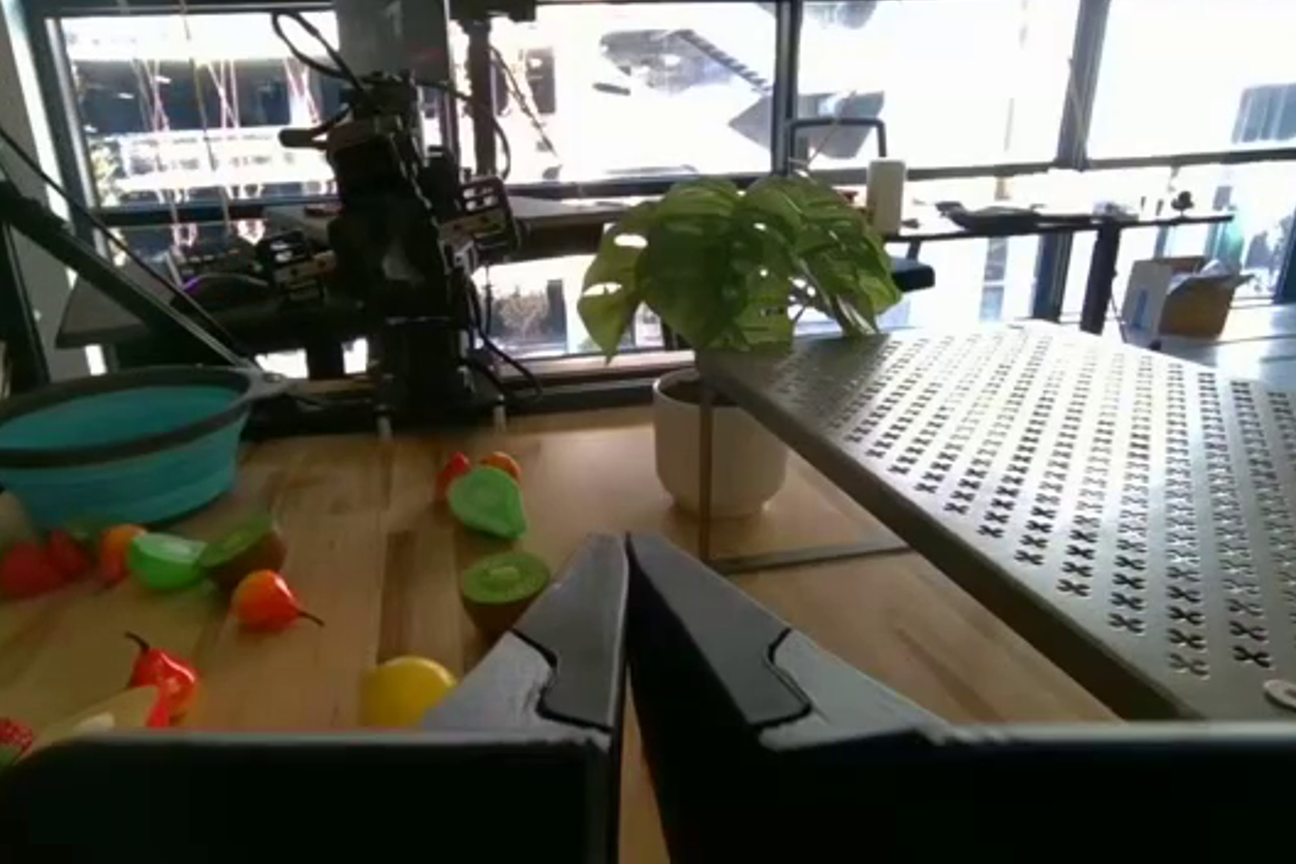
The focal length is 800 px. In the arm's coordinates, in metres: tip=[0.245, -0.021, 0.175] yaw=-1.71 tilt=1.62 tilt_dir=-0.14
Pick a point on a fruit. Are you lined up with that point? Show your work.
Fruit: pixel (408, 683)
Spot straight below the gripper: below the picture
Gap right in the picture ≈ -0.084 m
Gap up in the picture ≈ 0.185 m
Picture right, in the arm's axes = (cos(yaw), sin(yaw)) = (cos(-1.71), sin(-1.71)) = (-0.139, -0.990)
Picture up, in the arm's axes = (-sin(yaw), cos(yaw)) = (0.990, -0.139)
Move = gap right · picture right + gap up · picture up = -0.084 · (-0.139, -0.990) + 0.185 · (0.990, -0.139) = (0.195, 0.057) m
Target = tip + move = (0.245, -0.021) + (0.195, 0.057) = (0.440, 0.036) m
Length of the move = √(0.195² + 0.057²) = 0.203 m
Lined up (within 0.02 m)? 0.203 ≥ 0.02, so no
